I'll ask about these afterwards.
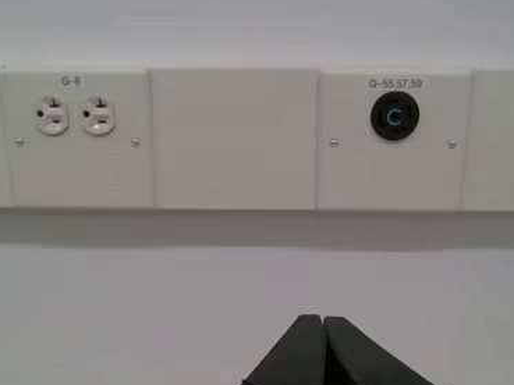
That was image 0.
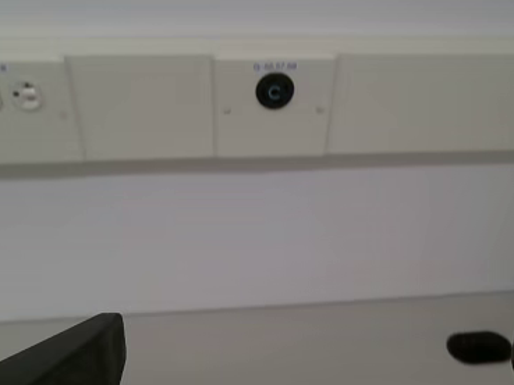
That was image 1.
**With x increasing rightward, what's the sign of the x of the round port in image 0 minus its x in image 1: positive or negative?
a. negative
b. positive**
b.

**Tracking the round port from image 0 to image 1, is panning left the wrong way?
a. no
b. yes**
a.

